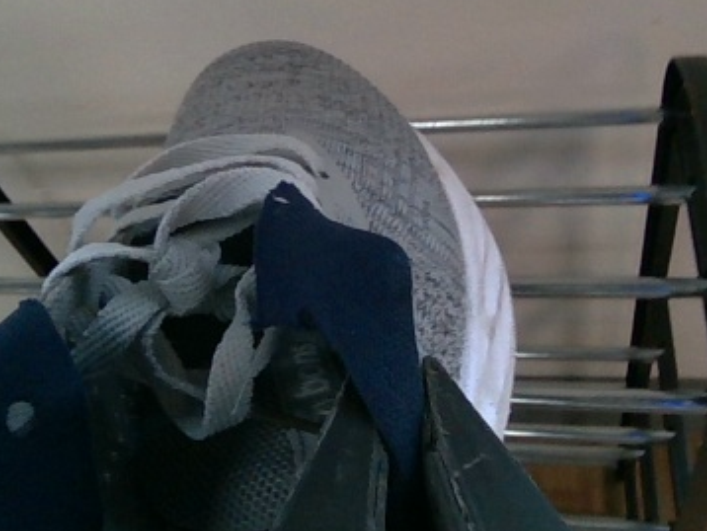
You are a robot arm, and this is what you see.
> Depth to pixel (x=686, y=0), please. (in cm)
41.6 cm
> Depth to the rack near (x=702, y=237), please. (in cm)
32.7 cm
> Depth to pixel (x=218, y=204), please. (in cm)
13.2 cm
